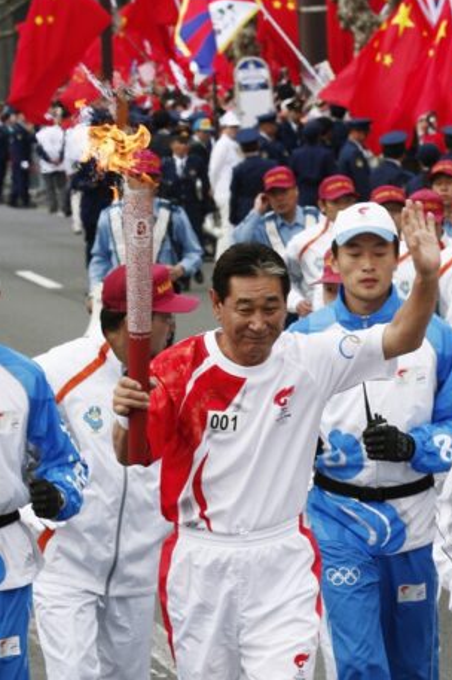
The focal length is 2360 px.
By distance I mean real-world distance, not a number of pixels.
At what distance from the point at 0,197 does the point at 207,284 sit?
20639 mm

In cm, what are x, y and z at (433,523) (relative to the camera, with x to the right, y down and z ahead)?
(65, 57, 735)

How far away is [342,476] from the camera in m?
7.25

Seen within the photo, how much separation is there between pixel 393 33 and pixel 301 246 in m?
7.68

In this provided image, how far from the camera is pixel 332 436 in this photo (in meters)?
7.27

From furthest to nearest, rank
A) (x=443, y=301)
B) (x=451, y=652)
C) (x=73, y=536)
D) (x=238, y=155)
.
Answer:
(x=238, y=155) → (x=443, y=301) → (x=451, y=652) → (x=73, y=536)

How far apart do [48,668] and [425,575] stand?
1.20 meters

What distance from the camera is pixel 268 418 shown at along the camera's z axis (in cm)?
650

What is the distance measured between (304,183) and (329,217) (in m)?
6.86

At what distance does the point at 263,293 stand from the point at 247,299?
1.9 inches

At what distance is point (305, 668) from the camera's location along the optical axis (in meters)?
6.42

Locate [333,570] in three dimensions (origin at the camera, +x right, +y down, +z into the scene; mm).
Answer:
(329, 703, 7173)

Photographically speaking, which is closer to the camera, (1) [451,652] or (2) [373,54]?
(1) [451,652]

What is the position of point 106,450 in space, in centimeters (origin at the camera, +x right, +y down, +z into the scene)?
(-37, 34, 723)

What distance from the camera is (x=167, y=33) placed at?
41637mm

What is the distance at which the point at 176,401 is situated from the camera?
6.50 meters

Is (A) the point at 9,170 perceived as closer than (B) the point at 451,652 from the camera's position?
No

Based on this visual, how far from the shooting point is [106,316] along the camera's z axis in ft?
23.4

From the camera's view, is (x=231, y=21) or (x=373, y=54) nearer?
(x=373, y=54)

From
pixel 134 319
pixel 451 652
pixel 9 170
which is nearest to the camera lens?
pixel 134 319

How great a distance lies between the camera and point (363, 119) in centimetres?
2089

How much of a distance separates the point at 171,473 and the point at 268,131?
17.8 m

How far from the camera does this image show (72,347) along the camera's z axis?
730cm
